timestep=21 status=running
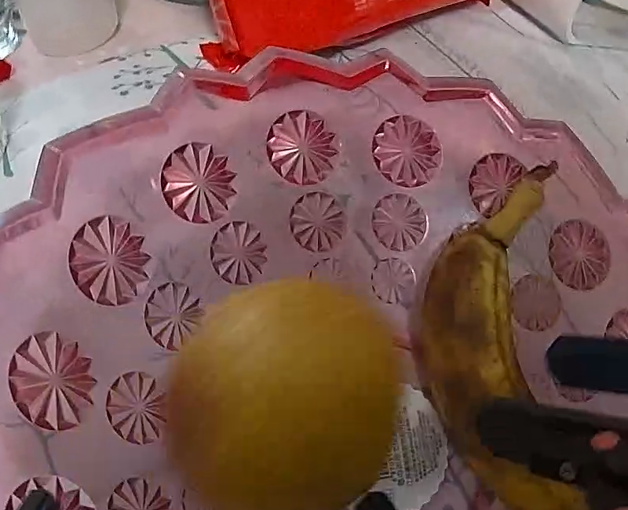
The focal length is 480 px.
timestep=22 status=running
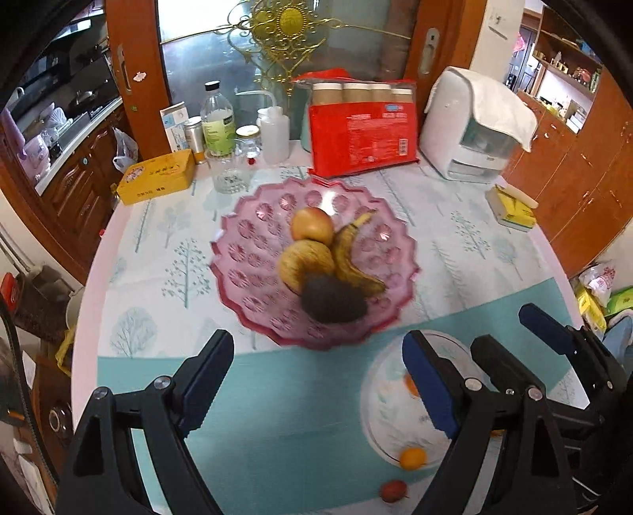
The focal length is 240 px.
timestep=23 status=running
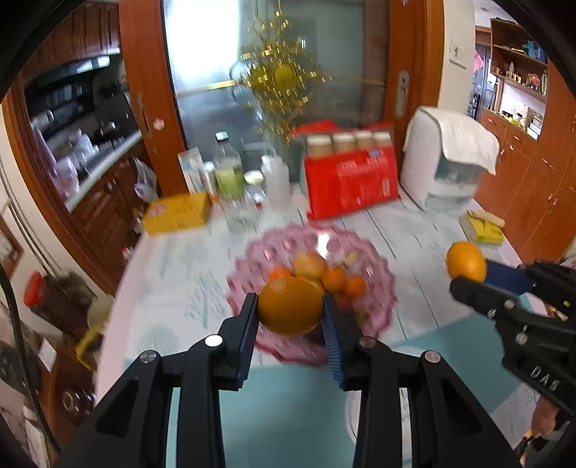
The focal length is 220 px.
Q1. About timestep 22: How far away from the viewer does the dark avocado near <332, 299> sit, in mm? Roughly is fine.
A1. Seen from the camera, the dark avocado near <332, 299> lies at a depth of 265 mm.

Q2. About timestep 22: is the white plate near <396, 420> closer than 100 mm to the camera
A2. no

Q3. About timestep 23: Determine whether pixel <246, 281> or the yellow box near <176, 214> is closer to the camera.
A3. Comparing pixel <246, 281> with the yellow box near <176, 214>, the nearer to the camera is pixel <246, 281>.

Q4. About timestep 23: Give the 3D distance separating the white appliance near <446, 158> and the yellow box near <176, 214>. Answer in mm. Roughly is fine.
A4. A straight line from the white appliance near <446, 158> to the yellow box near <176, 214> would be 685 mm long.

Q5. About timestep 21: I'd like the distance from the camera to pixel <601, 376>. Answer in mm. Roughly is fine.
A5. Relative to the camera, pixel <601, 376> sits at a depth of 143 mm.

